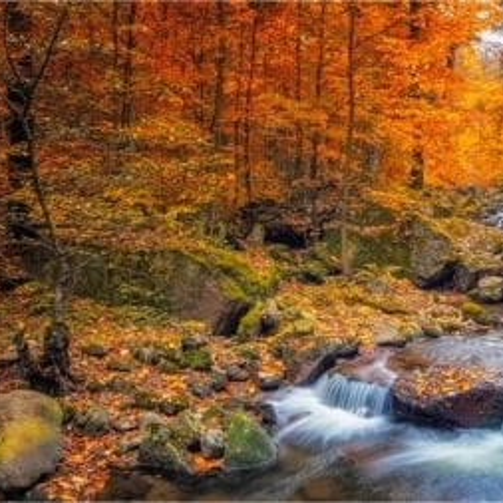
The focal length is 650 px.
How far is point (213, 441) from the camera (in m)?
7.449
